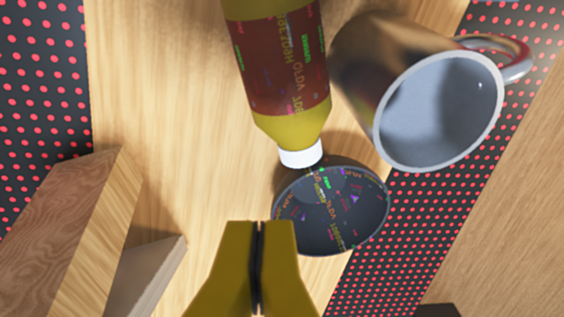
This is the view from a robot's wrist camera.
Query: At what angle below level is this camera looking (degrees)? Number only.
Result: 55
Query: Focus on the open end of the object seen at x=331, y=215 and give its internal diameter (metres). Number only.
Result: 0.088
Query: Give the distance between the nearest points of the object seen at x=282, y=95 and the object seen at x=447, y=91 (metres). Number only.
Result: 0.005
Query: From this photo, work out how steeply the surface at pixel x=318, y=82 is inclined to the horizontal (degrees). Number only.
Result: 39
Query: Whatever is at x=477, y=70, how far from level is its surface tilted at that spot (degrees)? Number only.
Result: 89
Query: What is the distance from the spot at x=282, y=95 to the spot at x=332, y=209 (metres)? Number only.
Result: 0.147
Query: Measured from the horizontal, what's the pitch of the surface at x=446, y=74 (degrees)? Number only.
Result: 90
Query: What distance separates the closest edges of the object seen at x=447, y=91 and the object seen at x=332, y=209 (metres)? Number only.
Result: 0.030
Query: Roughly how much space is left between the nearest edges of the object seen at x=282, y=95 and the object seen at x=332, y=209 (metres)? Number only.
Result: 0.003
